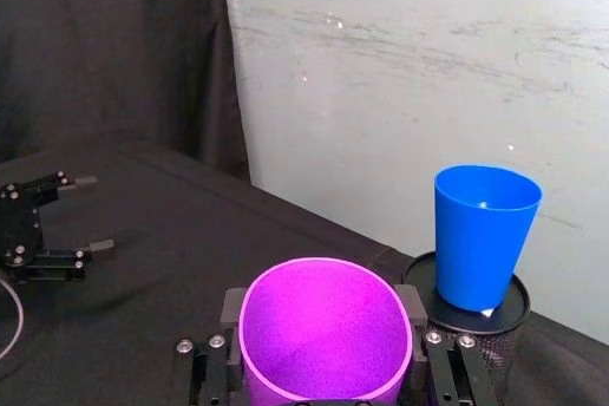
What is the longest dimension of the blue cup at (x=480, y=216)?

9.3 centimetres

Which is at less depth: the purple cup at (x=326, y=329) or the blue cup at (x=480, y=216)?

The purple cup

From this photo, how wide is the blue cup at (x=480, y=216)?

5.2 centimetres

